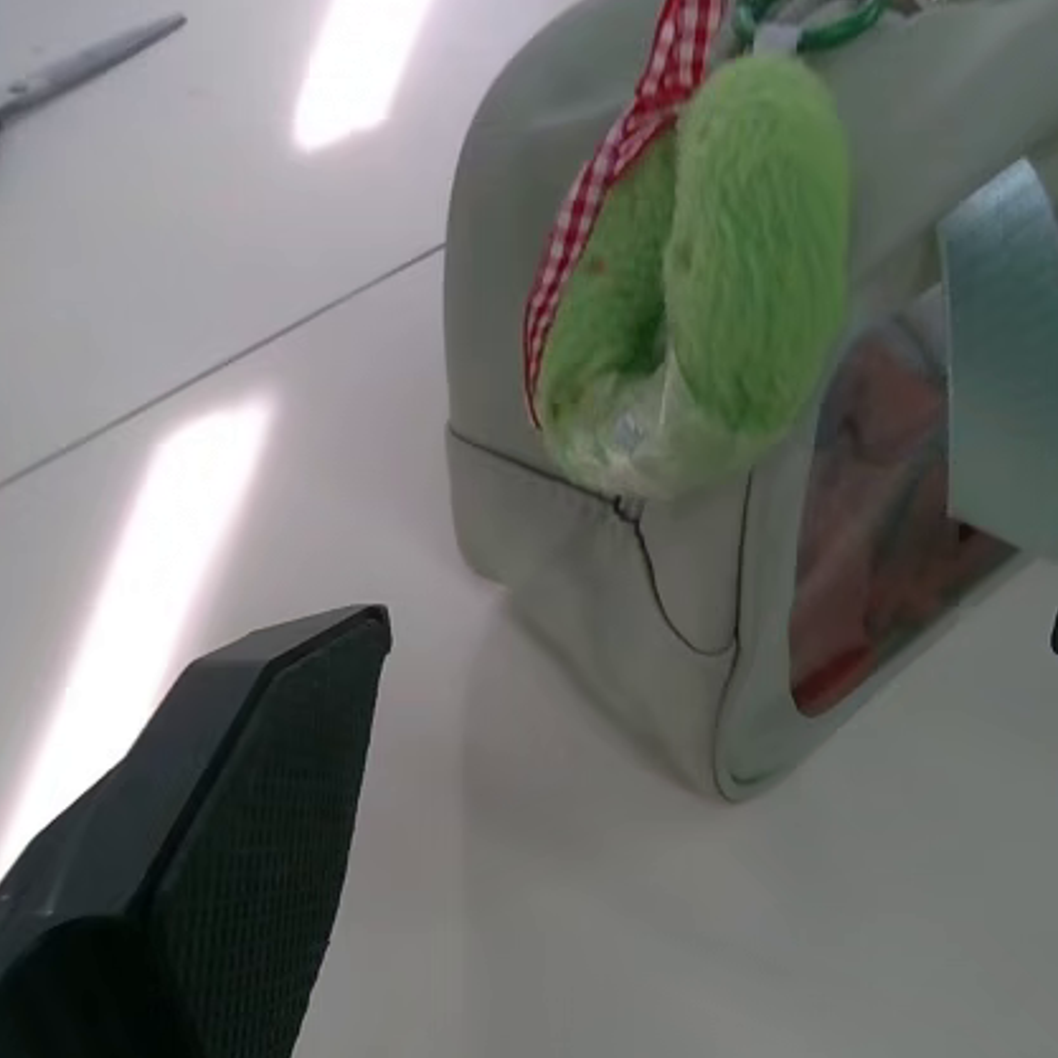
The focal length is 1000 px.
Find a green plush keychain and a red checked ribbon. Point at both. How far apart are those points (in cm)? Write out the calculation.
Green plush keychain: pixel (688, 310), depth ~ 11.5 cm
Red checked ribbon: pixel (693, 13), depth ~ 13.4 cm
Gap in the image plane ~ 4.6 cm
Depth gap = 13.4 - 11.5 = 1.9 cm
Straight-line distance = sqrt(gap in the image plane**2 + depth gap**2) = sqrt(4.6**2 + 1.9**2) = 5.0 cm
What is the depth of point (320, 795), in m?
0.082
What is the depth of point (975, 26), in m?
0.144
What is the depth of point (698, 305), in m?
0.114
